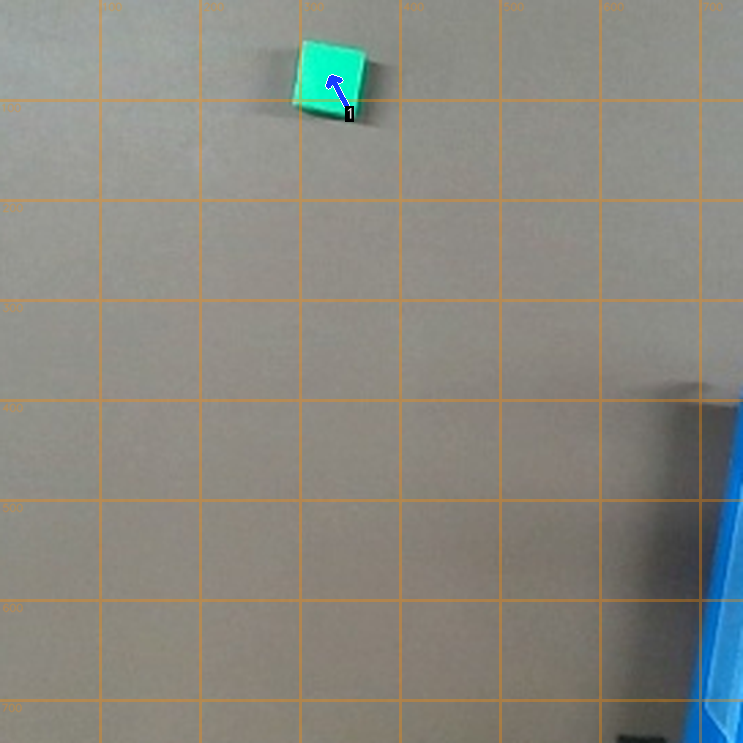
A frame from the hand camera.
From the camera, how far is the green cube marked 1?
approximately 57.1 cm
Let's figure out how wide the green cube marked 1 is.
approximately 3.7 cm
